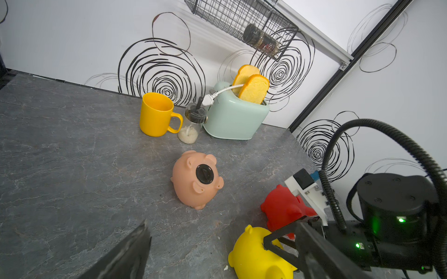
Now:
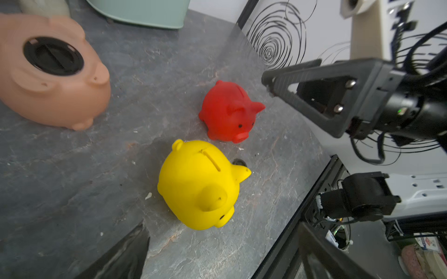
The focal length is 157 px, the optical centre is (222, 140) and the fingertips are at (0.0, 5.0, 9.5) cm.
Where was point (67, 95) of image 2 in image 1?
[205, 194]
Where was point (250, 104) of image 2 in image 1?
[305, 210]
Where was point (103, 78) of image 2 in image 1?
[221, 186]
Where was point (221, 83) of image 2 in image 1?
[281, 187]
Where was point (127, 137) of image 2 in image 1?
[216, 217]
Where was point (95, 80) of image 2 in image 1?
[218, 187]
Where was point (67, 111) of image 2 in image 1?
[201, 200]
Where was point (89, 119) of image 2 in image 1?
[204, 204]
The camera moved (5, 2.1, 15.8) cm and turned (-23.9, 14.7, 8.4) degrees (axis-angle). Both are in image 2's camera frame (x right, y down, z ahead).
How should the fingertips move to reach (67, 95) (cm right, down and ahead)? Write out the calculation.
In image 1: (205, 194)
Lens distortion: small
With the camera's turn undone = (205, 194) rotated by (23.9, -14.7, -8.4) degrees = (167, 132)
Disparity in x = 167 - 67 = 100 px
Pixels from centre = 167 - 222 = -55 px
Depth = (focal length * move right - pixels from centre * move ahead) / disparity = (157 * 5 - (-55) * 15.8) / 100 = (785 - (-869)) / 100 = 1654 / 100 = 16.5 cm
Right of the camera: about -16.3 cm
Down from the camera: about -4.5 cm
From the fingertips = (right, down, depth) - fingertips = (-16.3, -4.5, 16.5) - (0.0, 5.0, 9.5) = (-16.3, -9.5, 7.0) cm
Between the fingers? no
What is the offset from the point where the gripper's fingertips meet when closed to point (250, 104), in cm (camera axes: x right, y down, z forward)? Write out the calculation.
In image 1: (305, 210)
Lens distortion: small, but non-square pixels can throw off triangulation
Estimated depth: about 29.2 cm
Right of the camera: about 5.3 cm
Down from the camera: about -6.3 cm
From the fingertips = (right, down, depth) - fingertips = (5.3, -6.3, 29.2) - (0.0, 5.0, 9.5) = (5.3, -11.3, 19.7) cm
Between the fingers? no
